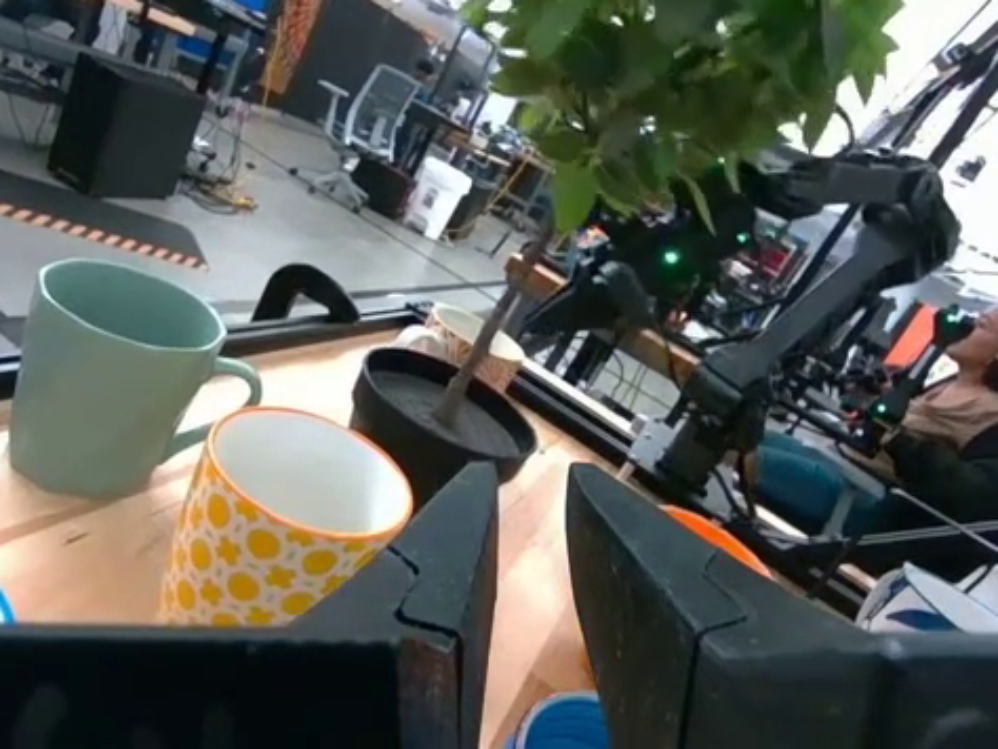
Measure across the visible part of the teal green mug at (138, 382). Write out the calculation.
Physical size ≈ 11.6 cm
Opposite edges: (122, 492), (155, 276)
Apparent size = √((155 − 122)² + (492 − 276)²) = 219 px
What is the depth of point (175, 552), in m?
0.264
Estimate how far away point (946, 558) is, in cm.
61.2
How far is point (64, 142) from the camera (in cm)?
304.1
